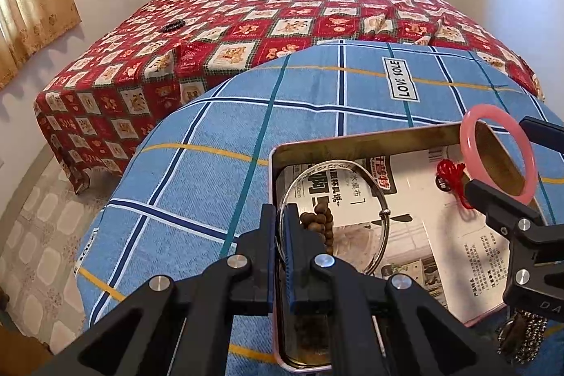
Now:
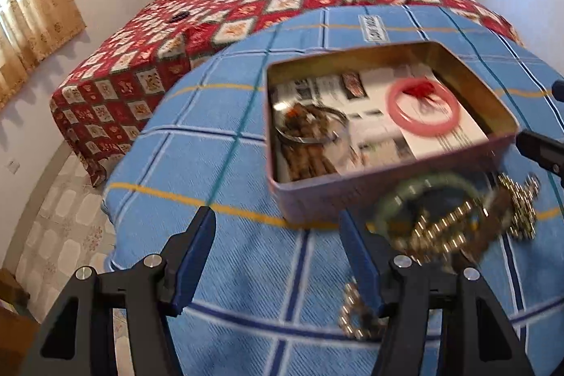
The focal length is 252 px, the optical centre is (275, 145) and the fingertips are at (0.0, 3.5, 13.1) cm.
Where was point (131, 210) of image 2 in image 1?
[104, 320]
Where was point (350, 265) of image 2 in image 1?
out of view
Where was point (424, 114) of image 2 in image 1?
[458, 221]
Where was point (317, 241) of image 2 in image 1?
out of view
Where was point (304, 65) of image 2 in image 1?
[323, 146]
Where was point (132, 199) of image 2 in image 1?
[105, 304]
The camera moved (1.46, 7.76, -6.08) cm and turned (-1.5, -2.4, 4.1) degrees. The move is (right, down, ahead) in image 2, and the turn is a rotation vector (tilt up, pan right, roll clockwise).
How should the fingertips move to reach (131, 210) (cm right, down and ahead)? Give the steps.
Match in image 1: (104, 320)
Lens distortion: too large to triangulate
Estimated depth ≈ 18.9 cm
Right of the camera ≈ -12.7 cm
Down from the camera ≈ 5.7 cm
Offset = (right, down, depth) - fingertips = (-12.7, 5.7, 18.9) - (0.0, 3.5, 13.1) = (-12.7, 2.2, 5.8) cm
Between the fingers? no
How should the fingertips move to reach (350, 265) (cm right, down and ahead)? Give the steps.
Match in image 1: out of view, so can't triangulate
Estimated depth ≈ 9.4 cm
Right of the camera ≈ 3.2 cm
Down from the camera ≈ 5.1 cm
Offset = (right, down, depth) - fingertips = (3.2, 5.1, 9.4) - (0.0, 3.5, 13.1) = (3.2, 1.6, -3.7) cm
Between the fingers? maybe
